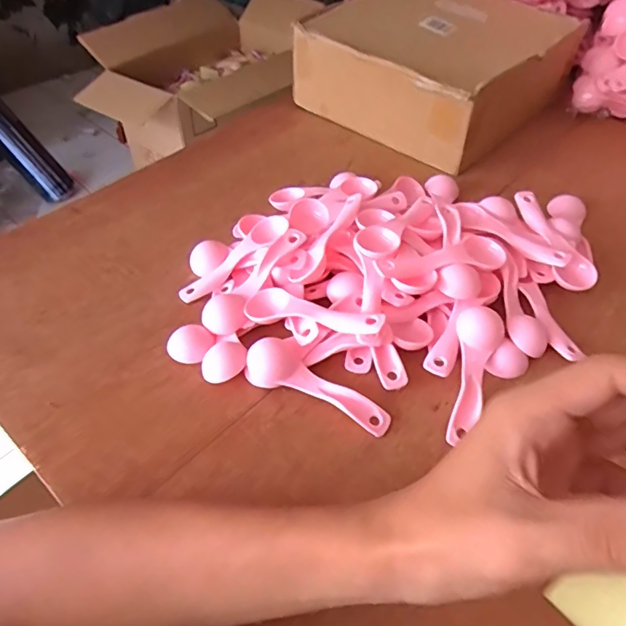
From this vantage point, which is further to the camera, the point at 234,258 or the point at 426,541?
the point at 234,258

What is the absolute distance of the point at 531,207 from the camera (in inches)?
19.10

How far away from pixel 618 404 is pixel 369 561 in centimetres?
11.6

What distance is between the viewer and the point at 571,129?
651mm

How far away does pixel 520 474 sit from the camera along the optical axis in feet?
0.622

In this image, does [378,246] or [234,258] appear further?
[234,258]

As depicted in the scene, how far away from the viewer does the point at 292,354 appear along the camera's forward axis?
38.7cm

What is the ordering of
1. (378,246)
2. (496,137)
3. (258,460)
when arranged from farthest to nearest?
(496,137) → (378,246) → (258,460)

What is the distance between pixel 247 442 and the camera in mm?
356

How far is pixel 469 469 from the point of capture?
201 millimetres

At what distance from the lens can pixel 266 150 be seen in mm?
648

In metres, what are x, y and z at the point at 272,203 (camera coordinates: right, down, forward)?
(-0.041, -0.111, 0.536)

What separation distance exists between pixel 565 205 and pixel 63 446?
0.502 m

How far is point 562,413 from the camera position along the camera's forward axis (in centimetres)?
19.7

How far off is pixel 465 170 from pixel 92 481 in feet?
1.599

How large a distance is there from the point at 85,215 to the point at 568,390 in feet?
1.601

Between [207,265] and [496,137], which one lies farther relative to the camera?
[496,137]

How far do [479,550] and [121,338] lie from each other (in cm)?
33.4

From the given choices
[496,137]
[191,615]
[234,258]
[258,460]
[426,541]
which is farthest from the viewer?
[496,137]

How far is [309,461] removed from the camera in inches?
13.38

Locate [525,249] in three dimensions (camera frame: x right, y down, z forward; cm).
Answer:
(18.3, -5.5, 45.3)

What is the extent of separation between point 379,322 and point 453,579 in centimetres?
20.5

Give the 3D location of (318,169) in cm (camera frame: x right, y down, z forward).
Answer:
(0.6, -16.7, 61.5)
